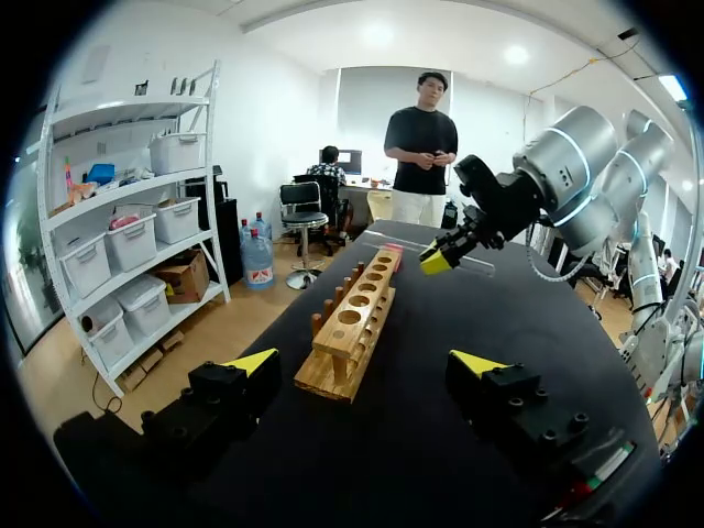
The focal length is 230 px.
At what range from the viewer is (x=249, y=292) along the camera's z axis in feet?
5.661

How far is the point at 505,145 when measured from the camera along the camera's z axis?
2171 millimetres

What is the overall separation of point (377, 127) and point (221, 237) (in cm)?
236.6

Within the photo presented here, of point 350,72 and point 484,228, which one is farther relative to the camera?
point 350,72

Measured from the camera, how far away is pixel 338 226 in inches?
99.09

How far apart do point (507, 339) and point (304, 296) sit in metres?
0.358

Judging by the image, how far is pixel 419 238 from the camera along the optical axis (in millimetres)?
756

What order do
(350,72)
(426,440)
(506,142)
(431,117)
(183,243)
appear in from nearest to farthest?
(426,440), (183,243), (431,117), (506,142), (350,72)

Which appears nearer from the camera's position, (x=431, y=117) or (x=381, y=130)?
(x=431, y=117)

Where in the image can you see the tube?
[475,263]

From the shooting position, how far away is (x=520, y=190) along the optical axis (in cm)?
22.3

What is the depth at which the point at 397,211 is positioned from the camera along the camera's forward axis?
1437 mm

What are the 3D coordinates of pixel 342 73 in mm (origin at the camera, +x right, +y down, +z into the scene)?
(-292, -2813, 2443)

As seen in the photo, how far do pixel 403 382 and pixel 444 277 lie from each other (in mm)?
315

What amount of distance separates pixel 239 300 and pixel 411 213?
4.603 ft

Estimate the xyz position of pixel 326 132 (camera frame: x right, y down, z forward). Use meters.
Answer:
(-0.512, -1.897, 2.803)

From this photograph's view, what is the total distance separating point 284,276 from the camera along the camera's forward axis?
78.95 inches

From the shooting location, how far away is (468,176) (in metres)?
0.237

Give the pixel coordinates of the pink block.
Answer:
(399,251)
